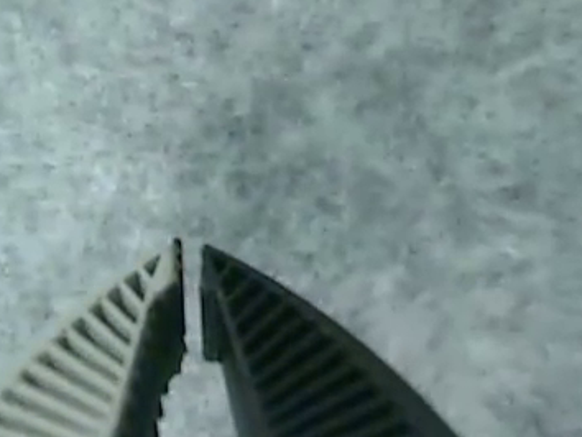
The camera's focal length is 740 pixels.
What distance is the surface at column 541, row 82 from the camera at? (Unit: inches) Number only. 4.9
Camera distance of the surface at column 466, row 398? (Unit: inches) Number only. 5.6
Please report the distance between the lens and the surface at column 10, row 76. (Unit: inches) Number only. 4.7
Can you tell me whether the surface at column 242, row 349 or the surface at column 451, row 276 is closer to the camera? surface at column 242, row 349
how far away is the surface at column 291, row 68 from the camera in this shot
(Unit: inches) Number only. 4.8
The surface at column 17, row 411 — depth? (Unit: inches) Number only. 3.5
Q: distance between the surface at column 541, row 82 and the surface at column 466, row 398? (Unit: inches) Number only. 2.3
